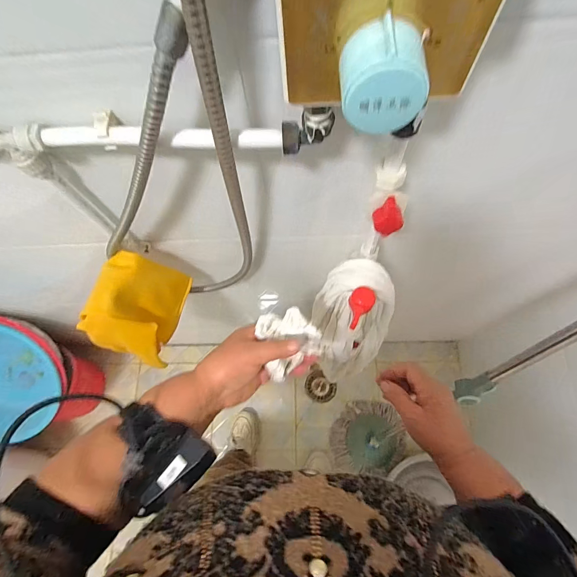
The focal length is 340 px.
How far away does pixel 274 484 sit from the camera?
0.25m

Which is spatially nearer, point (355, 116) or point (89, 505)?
point (355, 116)

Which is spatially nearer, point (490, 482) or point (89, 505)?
point (89, 505)

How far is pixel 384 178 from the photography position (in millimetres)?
322

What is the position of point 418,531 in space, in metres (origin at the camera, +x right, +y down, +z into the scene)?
(0.084, 0.157, 0.218)

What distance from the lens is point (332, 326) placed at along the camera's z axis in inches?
22.60

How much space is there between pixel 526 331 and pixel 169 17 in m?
0.92

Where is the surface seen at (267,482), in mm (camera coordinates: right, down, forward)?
(-15, 145, 253)

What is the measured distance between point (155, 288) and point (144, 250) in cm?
6.8

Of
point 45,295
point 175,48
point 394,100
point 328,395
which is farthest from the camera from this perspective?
point 328,395

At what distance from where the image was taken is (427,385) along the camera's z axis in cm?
38.9

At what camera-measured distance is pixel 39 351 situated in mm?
972

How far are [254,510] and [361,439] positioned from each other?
0.97 meters

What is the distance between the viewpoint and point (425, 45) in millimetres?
196

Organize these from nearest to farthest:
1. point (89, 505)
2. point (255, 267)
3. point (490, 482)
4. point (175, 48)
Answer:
point (175, 48) < point (89, 505) < point (490, 482) < point (255, 267)

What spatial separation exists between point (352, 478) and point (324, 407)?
969mm

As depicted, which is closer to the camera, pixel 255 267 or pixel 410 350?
pixel 255 267

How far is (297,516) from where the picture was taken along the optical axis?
22.3 centimetres

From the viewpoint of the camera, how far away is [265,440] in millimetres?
1148

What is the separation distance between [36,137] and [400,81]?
0.32 meters

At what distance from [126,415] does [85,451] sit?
4.0 cm

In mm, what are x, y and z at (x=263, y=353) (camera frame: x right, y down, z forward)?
(-26, 69, 359)

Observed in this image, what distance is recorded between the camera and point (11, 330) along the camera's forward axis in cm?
93.5
